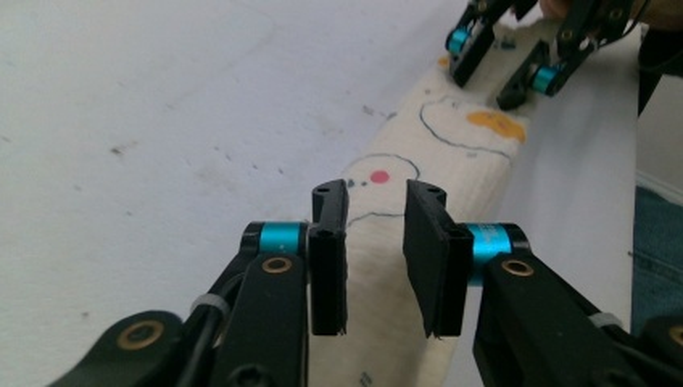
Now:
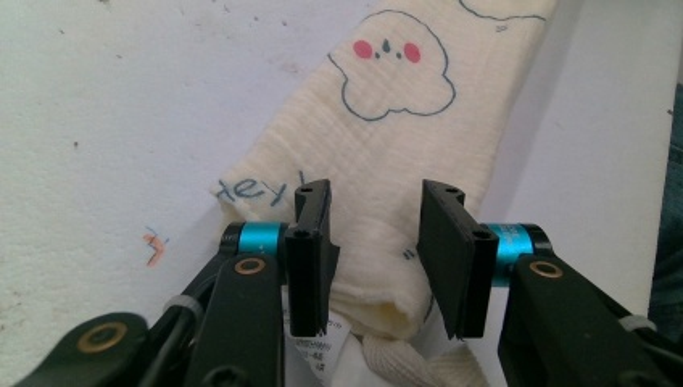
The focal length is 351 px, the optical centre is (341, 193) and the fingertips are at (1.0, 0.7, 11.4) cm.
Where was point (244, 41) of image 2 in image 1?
[243, 192]
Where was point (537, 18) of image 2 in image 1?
[502, 155]
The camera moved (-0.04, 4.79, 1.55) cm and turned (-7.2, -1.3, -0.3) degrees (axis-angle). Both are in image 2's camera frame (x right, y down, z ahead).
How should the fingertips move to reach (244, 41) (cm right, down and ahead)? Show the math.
In image 1: (243, 192)
Lens distortion: small
With the camera's turn undone = (243, 192) rotated by (7.2, 1.3, 0.3) degrees = (251, 147)
Shift in y = 147 − 41 = 106 px
Pixels from centre = 147 − 193 = -46 px
Depth = (focal length × move down − pixels from centre × move ahead) ÷ shift = (351 × 4.79 − (-46) × 1.55) ÷ 106 = (1681.29 − (-71.3)) ÷ 106 = 1752.59 ÷ 106 = 16.5 cm
Right of the camera = (x − centre x) × depth ÷ focal length = (244 − 341) × 16.5 ÷ 351 = -4.6 cm
Down from the camera = (y − centre y) × depth ÷ focal length = (41 − 193) × 16.5 ÷ 351 = -7.1 cm
From the fingertips = (right, down, depth) − fingertips = (-4.6, -7.1, 16.5) − (1.0, 0.7, 11.4) = (-5.6, -7.8, 5.1) cm
Would closing now pinch that exact spot? no
